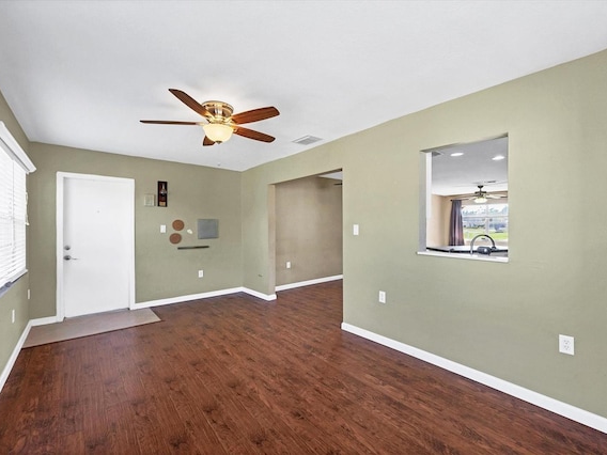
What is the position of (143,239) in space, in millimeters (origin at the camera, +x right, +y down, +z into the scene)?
(-2520, 194, 4873)

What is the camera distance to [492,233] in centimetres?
1034

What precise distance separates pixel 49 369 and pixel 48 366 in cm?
6

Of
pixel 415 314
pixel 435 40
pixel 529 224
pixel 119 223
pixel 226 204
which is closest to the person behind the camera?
pixel 435 40

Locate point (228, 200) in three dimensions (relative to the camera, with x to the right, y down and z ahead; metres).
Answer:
(-1.41, -0.52, 5.76)

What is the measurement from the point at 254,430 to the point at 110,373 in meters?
1.61

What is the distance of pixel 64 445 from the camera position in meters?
1.85

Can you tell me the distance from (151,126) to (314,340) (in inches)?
119

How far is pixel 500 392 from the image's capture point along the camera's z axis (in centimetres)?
228

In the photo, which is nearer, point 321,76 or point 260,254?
point 321,76

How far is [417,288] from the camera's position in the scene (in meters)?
2.92

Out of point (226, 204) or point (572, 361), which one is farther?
point (226, 204)

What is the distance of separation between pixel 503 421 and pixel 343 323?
199cm

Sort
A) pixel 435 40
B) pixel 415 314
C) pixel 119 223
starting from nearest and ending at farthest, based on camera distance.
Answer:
1. pixel 435 40
2. pixel 415 314
3. pixel 119 223

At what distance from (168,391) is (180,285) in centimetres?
299

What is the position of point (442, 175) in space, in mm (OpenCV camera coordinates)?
(3049, -1131, 6435)

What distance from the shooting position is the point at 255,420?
205 centimetres

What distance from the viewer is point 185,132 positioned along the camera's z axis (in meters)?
3.60

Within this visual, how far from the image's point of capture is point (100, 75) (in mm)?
2277

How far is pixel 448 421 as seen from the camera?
6.46 feet

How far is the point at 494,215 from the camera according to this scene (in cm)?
1014

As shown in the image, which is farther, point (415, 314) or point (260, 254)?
point (260, 254)

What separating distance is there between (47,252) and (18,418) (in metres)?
2.65
